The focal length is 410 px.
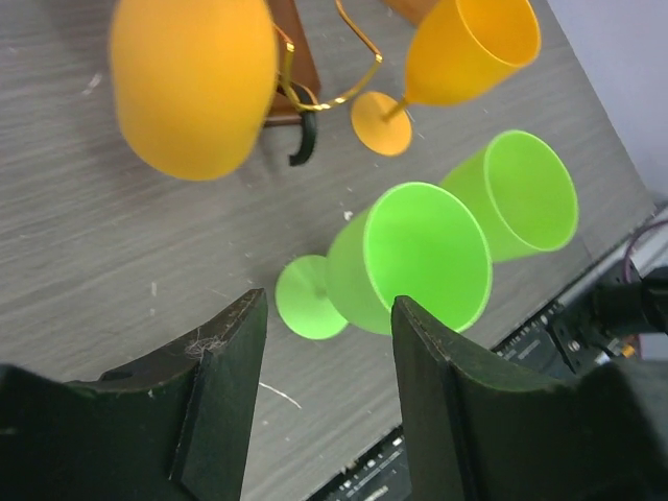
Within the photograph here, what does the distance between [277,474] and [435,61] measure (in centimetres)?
34.0

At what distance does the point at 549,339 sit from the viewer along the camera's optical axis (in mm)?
466

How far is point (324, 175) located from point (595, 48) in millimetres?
580

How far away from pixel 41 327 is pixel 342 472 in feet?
0.826

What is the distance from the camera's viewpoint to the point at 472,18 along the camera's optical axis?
1.111ft

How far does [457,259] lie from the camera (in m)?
0.248

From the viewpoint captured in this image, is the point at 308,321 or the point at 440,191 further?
the point at 308,321

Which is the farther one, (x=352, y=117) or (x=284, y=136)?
(x=352, y=117)

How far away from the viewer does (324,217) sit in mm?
383

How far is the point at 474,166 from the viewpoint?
262 mm

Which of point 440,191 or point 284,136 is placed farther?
point 284,136

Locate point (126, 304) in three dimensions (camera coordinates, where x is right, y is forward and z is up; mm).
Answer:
(-152, 299, -38)

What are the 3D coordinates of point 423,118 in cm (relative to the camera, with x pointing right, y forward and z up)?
(10.2, 46.7, 15.3)

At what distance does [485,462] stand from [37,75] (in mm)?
391

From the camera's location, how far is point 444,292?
25.2 cm

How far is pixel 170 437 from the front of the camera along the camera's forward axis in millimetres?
61

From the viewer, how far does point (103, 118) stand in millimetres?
323
